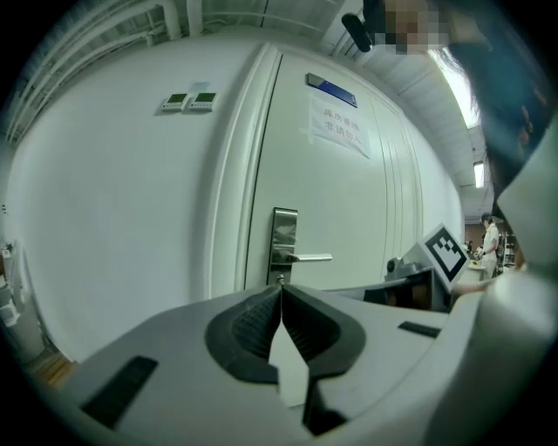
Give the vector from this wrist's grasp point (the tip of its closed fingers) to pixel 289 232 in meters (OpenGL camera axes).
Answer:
(0.017, 0.025, -0.255)

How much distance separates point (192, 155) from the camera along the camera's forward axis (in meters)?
0.309

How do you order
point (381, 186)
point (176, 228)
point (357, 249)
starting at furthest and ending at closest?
point (381, 186), point (357, 249), point (176, 228)

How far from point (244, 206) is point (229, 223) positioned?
6.1 cm

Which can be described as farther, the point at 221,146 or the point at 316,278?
the point at 316,278

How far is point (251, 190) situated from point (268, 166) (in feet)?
0.284

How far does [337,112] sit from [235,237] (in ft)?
2.116

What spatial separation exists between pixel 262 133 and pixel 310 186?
22.8 cm

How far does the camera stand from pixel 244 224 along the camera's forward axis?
343mm

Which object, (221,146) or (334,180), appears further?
(334,180)

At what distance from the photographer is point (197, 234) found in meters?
0.309

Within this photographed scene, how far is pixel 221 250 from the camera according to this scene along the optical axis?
1.014ft

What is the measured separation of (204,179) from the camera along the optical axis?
1.041 feet

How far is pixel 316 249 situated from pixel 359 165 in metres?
0.384

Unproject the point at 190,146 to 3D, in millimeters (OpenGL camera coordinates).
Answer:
(-260, 219, -308)

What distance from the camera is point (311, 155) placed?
40.3 cm

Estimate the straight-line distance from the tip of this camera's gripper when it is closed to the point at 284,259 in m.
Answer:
0.251

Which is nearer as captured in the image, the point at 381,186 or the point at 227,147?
the point at 227,147

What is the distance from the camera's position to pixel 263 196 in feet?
1.178

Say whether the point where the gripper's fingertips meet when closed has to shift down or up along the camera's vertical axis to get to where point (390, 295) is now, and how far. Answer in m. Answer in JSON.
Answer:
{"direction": "down", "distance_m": 0.019}

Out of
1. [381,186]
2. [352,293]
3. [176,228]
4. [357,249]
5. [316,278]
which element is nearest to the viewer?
[352,293]

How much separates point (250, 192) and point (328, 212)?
0.250 metres

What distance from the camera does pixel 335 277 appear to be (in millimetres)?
412

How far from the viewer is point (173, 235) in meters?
0.292

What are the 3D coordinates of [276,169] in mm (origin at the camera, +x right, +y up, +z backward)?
(-9, 155, -372)

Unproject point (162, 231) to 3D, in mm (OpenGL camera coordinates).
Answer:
(-315, -25, -284)

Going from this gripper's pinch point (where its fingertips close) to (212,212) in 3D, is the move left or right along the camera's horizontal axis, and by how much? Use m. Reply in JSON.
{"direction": "left", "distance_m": 0.172}
